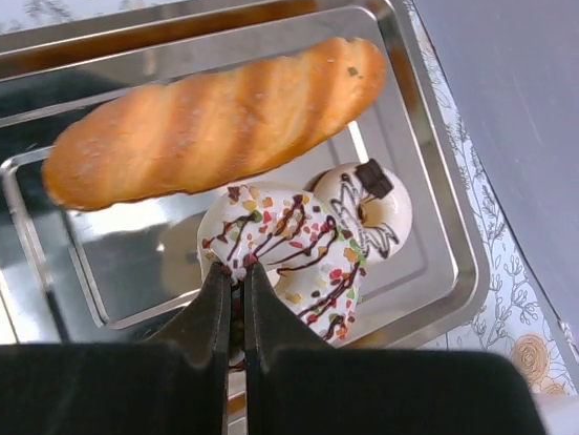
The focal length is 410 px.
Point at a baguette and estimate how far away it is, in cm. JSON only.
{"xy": [199, 132], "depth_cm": 22.0}
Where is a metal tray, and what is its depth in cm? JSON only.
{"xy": [23, 269], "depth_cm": 22.7}
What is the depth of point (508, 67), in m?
0.290
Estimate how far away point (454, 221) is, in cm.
30.1
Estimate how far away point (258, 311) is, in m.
0.096
